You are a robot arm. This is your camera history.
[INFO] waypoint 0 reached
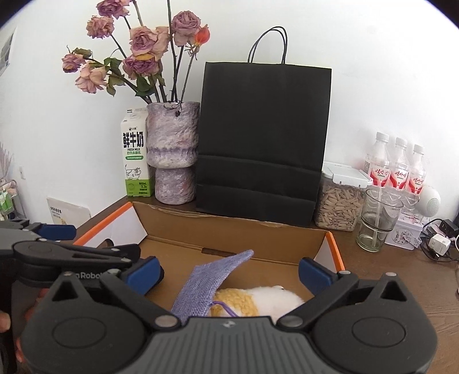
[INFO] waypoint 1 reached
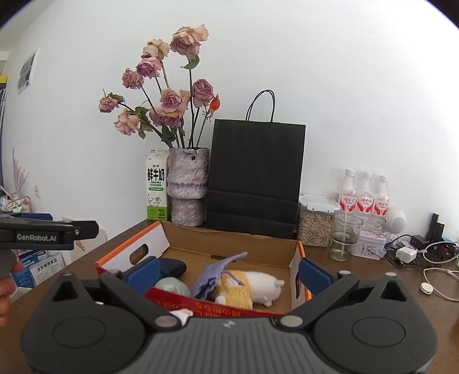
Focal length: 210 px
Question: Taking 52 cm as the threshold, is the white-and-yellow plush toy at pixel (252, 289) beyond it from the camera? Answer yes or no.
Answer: No.

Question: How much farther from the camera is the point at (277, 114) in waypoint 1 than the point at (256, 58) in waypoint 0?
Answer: 19.2 cm.

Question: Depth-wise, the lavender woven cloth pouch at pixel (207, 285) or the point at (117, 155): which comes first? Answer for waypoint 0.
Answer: The lavender woven cloth pouch at pixel (207, 285).

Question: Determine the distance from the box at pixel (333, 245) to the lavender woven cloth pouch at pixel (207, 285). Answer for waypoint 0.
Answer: 17.1 cm.

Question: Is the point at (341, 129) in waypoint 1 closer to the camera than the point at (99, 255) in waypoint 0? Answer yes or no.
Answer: No.

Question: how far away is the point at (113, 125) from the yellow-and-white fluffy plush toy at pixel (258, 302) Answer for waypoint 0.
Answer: 66.6 cm.

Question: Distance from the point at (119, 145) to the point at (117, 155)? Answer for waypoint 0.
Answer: 3.2 cm.

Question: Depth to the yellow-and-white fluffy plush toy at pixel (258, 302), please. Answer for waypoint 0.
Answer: 19.3 cm.

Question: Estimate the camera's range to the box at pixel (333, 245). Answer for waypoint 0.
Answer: 25.5 cm.

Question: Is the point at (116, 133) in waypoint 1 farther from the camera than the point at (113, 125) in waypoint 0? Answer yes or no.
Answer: Yes.

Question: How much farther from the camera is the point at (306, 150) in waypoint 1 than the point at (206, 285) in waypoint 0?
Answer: 41.2 cm.

